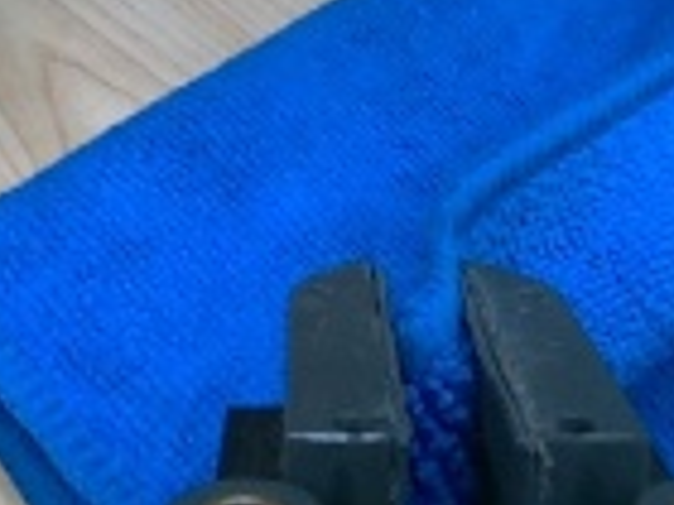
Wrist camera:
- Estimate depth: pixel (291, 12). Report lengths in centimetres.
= 20.8
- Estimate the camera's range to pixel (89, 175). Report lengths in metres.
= 0.173
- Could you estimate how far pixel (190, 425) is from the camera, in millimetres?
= 143
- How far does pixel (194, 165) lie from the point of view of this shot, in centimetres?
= 17.5
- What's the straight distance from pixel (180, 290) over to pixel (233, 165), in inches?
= 1.0
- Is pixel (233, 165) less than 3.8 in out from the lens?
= no
